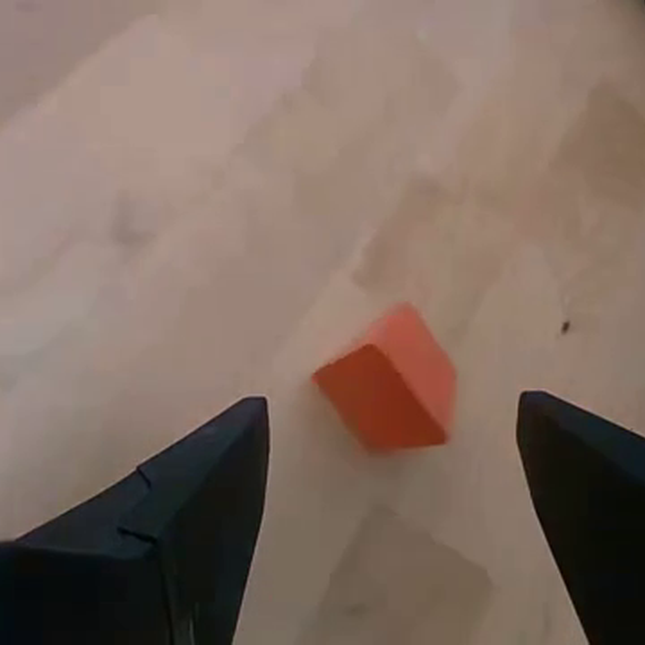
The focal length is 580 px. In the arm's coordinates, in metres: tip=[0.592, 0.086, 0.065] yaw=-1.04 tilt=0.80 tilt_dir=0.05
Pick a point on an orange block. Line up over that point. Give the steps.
Orange block: pixel (387, 384)
Where the gripper would land: (283, 460)
Gap right in the image ≈ 0.015 m
Gap up in the image ≈ 0.016 m
Image right, in the arm's axes = (cos(yaw), sin(yaw)) = (cos(-1.04), sin(-1.04)) = (0.506, -0.862)
Image up, in the arm's axes = (-sin(yaw), cos(yaw)) = (0.862, 0.506)
Move = gap right * image right + gap up * image up = 0.015 * (0.506, -0.862) + 0.016 * (0.862, 0.506) = (0.021, -0.005) m
Target = tip + move = (0.592, 0.086) + (0.021, -0.005) = (0.613, 0.081) m
Distance to move = sqrt(0.021^2 + (-0.005)^2) = 0.022 m
Lined up already (within 0.02 m)? 0.022 >= 0.02, so no
